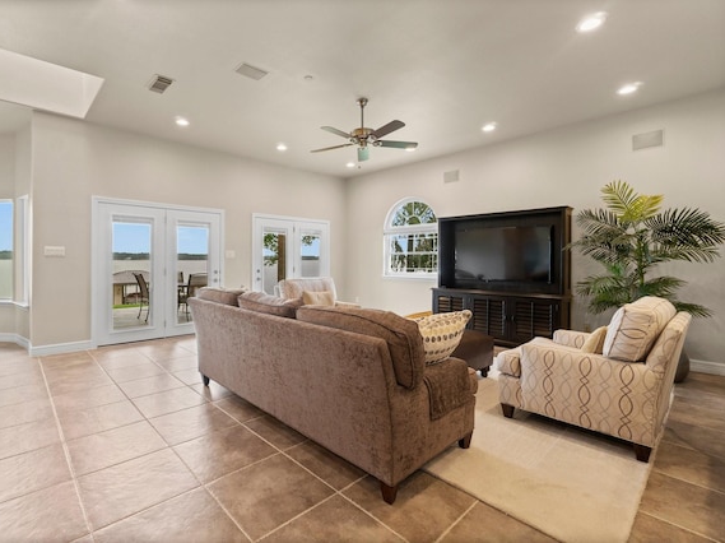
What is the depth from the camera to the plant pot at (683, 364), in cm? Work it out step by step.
Opposite edges: (683, 348), (675, 383)
True span parallel to the image plane ≈ 36.1 cm
Span in pixels = √((683 - 675)² + (383 - 348)²) = 36 px
Focal length ≈ 360 px
Depth = focal length · true span / span in pixels = 360 · 36.1 / 36 = 361.0 cm
